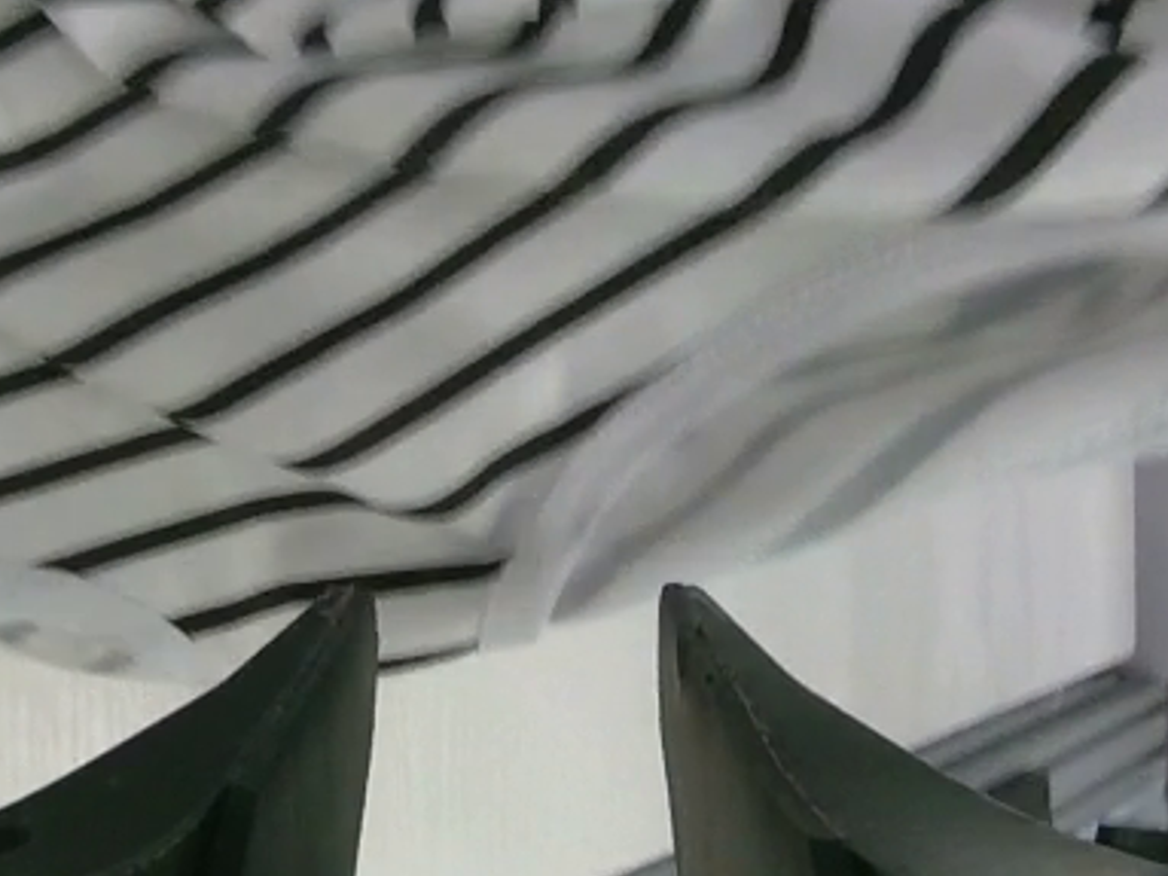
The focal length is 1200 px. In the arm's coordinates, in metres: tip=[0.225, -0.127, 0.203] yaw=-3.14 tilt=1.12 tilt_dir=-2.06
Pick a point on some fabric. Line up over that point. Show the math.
Fabric: pixel (132, 181)
Where the gripper would land: (108, 570)
Gap right in the picture ≈ -0.009 m (as if seen from straight overhead; perspective puts the point's pixel right of the landing spot)
Gap up in the picture ≈ 0.070 m
Picture right, in the arm's axes = (cos(yaw), sin(yaw)) = (cos(-3.14), sin(-3.14)) = (-1.000, -0.002)
Picture up, in the arm's axes = (-sin(yaw), cos(yaw)) = (0.002, -1.000)
Move = gap right · picture right + gap up · picture up = -0.009 · (-1.000, -0.002) + 0.070 · (0.002, -1.000) = (0.009, -0.070) m
Goal = tip + move = (0.225, -0.127) + (0.009, -0.070) = (0.234, -0.197) m
Distance to move = √(0.009² + (-0.070)²) = 0.071 m
Lined up to begin with (within 0.02 m)? 0.071 ≥ 0.02, so no
